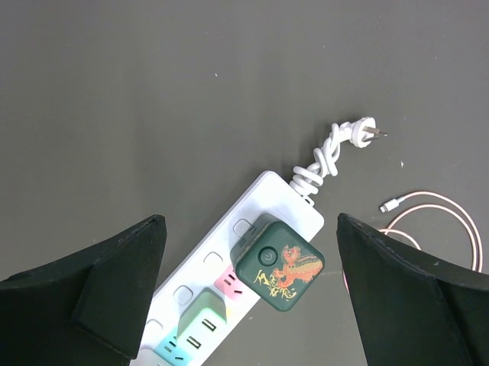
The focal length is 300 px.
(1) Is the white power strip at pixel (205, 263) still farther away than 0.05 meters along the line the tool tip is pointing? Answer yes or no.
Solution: No
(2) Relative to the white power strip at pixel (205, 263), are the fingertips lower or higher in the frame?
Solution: Higher
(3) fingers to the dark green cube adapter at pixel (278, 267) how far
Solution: 93 millimeters
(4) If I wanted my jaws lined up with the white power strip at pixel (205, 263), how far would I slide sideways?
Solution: Left by 42 millimeters
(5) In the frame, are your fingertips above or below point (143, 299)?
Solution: Above
